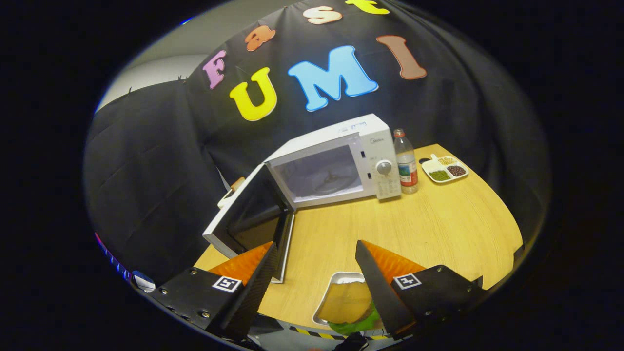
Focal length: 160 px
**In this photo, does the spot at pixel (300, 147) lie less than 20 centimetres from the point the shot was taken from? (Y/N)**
N

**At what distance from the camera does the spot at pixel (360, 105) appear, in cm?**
62.3 centimetres

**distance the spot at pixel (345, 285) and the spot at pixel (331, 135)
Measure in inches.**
17.9 inches

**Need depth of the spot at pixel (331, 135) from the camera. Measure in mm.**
465 millimetres

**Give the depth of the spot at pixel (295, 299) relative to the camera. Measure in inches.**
10.5 inches

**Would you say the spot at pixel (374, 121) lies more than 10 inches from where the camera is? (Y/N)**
Y

